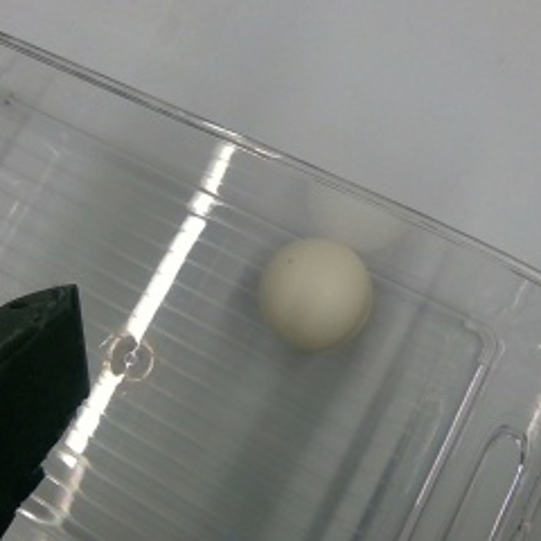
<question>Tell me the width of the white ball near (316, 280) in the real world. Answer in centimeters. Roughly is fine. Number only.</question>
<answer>4</answer>
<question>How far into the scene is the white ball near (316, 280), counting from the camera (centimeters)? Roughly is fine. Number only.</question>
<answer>17</answer>
